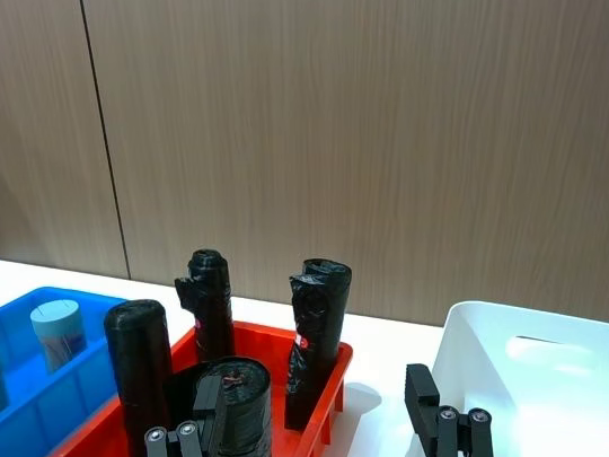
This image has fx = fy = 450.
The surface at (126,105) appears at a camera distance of 65.0 centimeters.
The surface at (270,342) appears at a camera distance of 47.3 centimeters.
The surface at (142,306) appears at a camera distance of 33.6 centimeters.
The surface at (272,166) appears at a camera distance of 61.2 centimeters.
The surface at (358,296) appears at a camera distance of 63.6 centimeters.
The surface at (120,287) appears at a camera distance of 73.4 centimeters.
